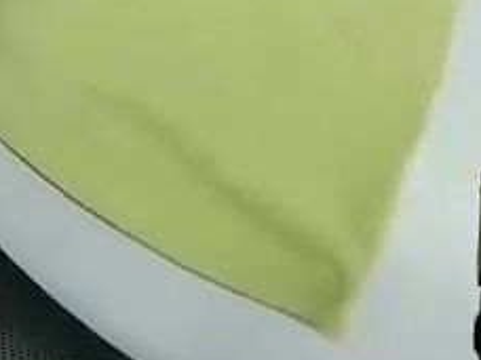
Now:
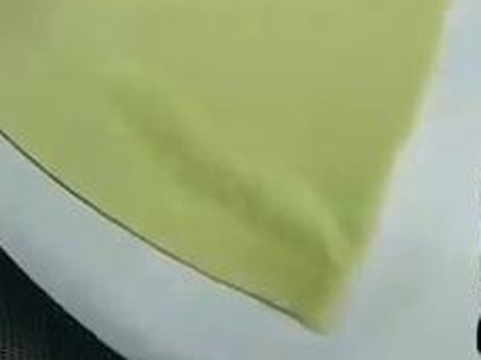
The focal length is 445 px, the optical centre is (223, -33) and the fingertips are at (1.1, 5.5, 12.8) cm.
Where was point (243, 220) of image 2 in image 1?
[250, 229]
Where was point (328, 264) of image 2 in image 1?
[338, 274]
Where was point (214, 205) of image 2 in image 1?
[220, 214]
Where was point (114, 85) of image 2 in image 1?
[115, 94]
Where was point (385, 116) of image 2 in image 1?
[390, 130]
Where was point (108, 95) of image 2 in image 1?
[110, 104]
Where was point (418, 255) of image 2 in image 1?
[428, 267]
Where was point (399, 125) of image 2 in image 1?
[406, 141]
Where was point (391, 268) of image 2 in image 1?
[400, 278]
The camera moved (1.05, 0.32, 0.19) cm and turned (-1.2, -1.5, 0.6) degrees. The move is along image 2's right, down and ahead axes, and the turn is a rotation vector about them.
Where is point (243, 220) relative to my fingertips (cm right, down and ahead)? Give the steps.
In image 1: (250, 229)
Lens distortion: too large to triangulate
Depth ~ 16.7 cm
Right of the camera ~ 0.8 cm
Down from the camera ~ 10.7 cm
From the fingertips = (right, down, depth) - fingertips = (0.8, 10.7, 16.7) - (1.1, 5.5, 12.8) = (-0.3, 5.2, 3.9) cm
Between the fingers? no
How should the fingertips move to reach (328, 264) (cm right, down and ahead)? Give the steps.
In image 1: (338, 274)
Lens distortion: too large to triangulate
Depth ~ 14.6 cm
Right of the camera ~ 4.2 cm
Down from the camera ~ 12.0 cm
From the fingertips = (right, down, depth) - fingertips = (4.2, 12.0, 14.6) - (1.1, 5.5, 12.8) = (3.1, 6.5, 1.8) cm
Between the fingers? no
